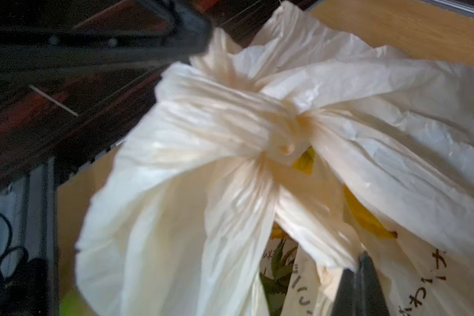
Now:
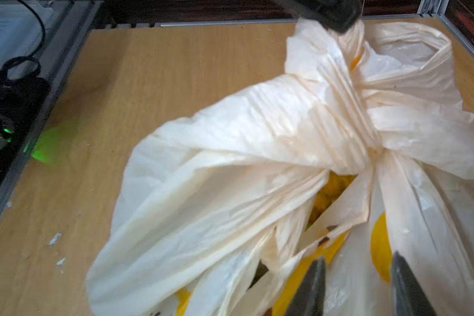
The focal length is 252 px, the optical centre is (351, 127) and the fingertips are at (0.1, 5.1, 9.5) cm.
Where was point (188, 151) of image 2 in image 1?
[116, 240]
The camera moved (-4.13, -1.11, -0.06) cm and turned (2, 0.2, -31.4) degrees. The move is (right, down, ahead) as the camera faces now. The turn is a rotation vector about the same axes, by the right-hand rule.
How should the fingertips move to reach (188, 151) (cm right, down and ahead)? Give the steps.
In image 1: (116, 240)
Lens distortion: small
Corrected for the turn = (116, 240) rotated by (-2, -0.2, 31.4) degrees = (86, 109)
Parallax in x = 86 − 188 = -102 px
Pixels from centre = 86 − 351 = -265 px
Depth = (focal length × move right − pixels from centre × move ahead) / parallax = (252 × (-4.13) − (-265) × (-0.06)) / (-102) = (-1040.76 − 15.9) / (-102) = -1056.66 / (-102) = 10.4 cm
Right of the camera = (x − centre x) × depth / focal length = (188 − 351) × 10.4 / 252 = -6.7 cm
Down from the camera = (y − centre y) × depth / focal length = (151 − 127) × 10.4 / 252 = 1.0 cm
From the fingertips = (right, down, depth) − fingertips = (-6.7, 1.0, 10.4) − (0.1, 5.1, 9.5) = (-6.8, -4.1, 0.9) cm
Between the fingers? no
